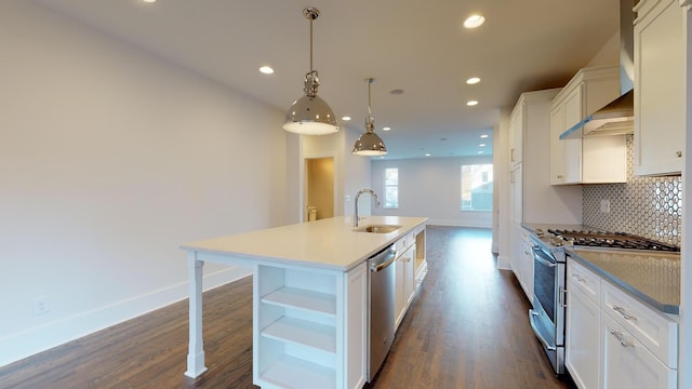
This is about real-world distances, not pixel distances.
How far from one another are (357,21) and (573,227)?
2.94 metres

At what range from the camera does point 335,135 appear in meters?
5.84

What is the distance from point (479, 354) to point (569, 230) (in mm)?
1396

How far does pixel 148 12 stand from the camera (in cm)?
229

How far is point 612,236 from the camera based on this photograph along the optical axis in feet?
7.60

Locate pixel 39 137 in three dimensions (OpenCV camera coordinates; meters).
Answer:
(-2.39, -0.44, 2.25)

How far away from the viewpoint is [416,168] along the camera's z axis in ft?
36.3

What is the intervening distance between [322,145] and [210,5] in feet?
12.7

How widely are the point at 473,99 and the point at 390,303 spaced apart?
11.2 ft

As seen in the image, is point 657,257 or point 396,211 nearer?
point 657,257

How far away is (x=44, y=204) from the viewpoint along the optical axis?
7.49 ft

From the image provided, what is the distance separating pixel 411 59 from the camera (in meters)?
3.03

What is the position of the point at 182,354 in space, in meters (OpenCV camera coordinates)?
(-1.25, 1.23, 2.21)

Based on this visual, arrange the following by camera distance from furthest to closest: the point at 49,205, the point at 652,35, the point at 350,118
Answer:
1. the point at 350,118
2. the point at 49,205
3. the point at 652,35

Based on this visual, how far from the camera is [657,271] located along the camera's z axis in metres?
1.37

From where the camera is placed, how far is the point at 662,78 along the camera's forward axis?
4.34ft

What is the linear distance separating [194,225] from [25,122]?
1.69m

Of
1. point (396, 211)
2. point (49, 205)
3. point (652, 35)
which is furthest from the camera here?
point (396, 211)

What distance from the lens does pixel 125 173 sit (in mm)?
2811

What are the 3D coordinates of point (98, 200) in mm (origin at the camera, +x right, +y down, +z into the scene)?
(-2236, 54, 2615)

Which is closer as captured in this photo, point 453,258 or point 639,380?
point 639,380

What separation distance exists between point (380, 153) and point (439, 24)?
5.39ft

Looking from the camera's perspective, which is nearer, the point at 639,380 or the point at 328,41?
the point at 639,380
